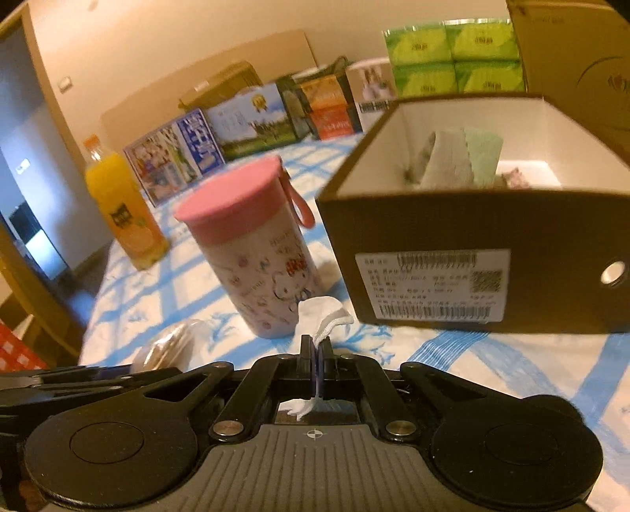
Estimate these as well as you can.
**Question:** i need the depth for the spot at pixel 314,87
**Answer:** 0.669 m, roughly.

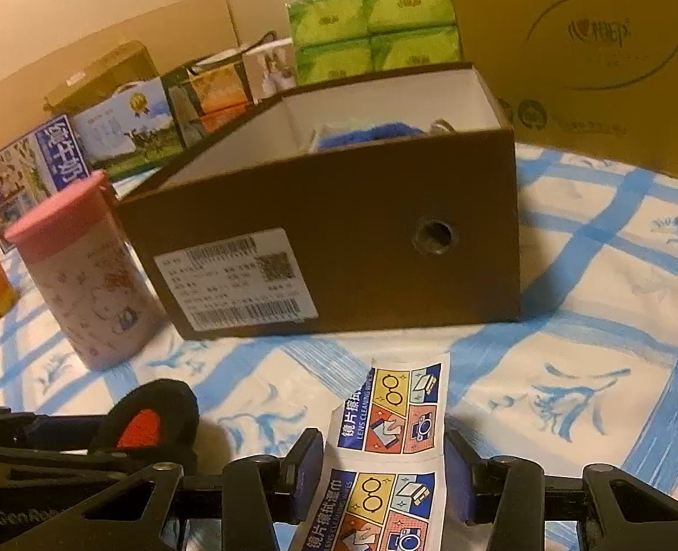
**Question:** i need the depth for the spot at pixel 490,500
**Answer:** 0.085 m, roughly.

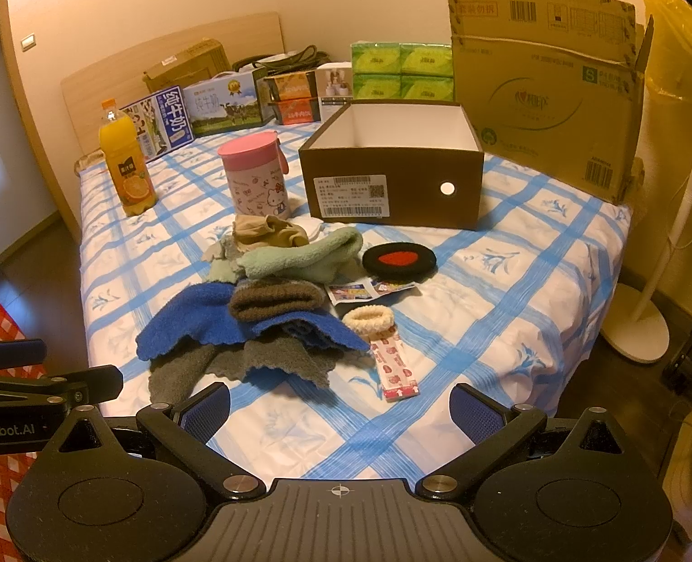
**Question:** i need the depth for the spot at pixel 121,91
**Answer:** 1.279 m, roughly.

